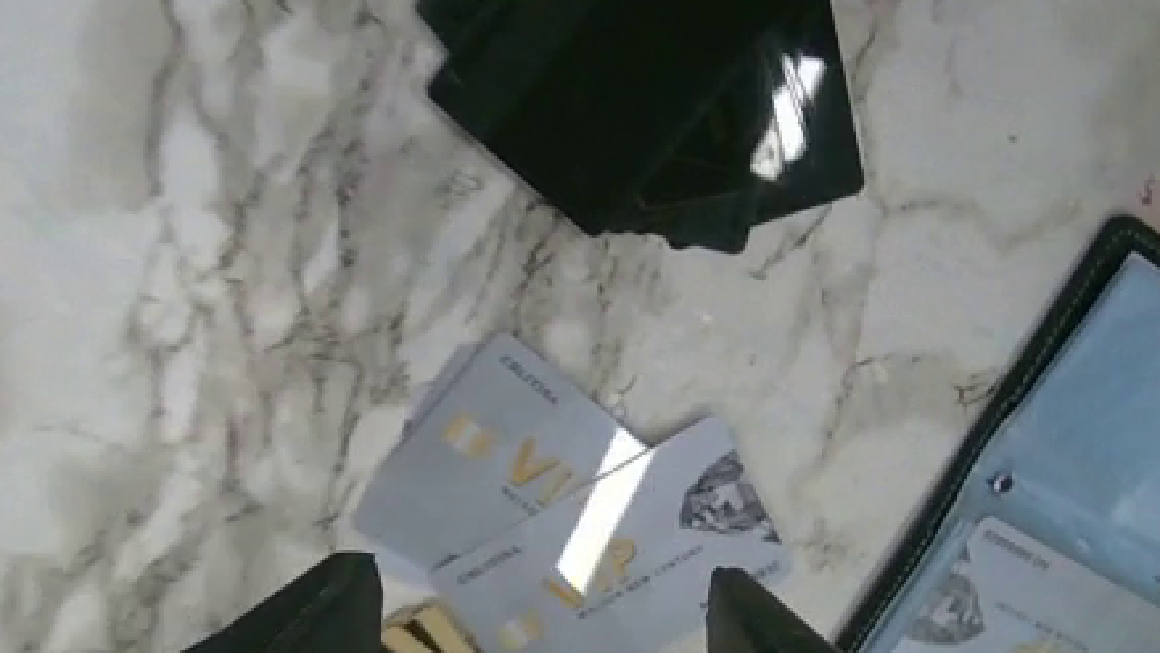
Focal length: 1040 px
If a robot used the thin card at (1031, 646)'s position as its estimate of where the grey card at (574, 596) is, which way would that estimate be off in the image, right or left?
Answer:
Right
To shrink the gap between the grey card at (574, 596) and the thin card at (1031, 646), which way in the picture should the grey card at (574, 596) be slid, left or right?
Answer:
Right
